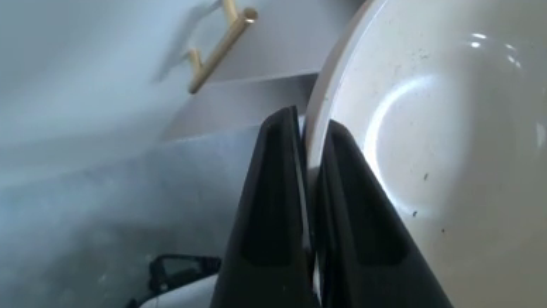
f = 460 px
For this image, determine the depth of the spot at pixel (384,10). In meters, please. It's about 0.135 m away.
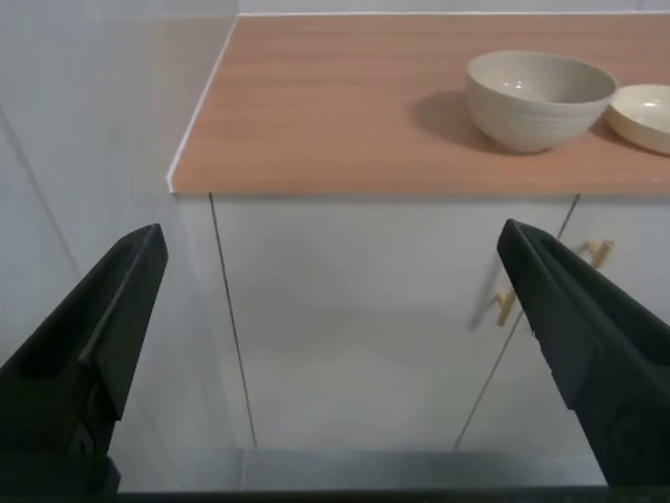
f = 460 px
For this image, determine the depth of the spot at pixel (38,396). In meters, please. It's about 0.072 m away.
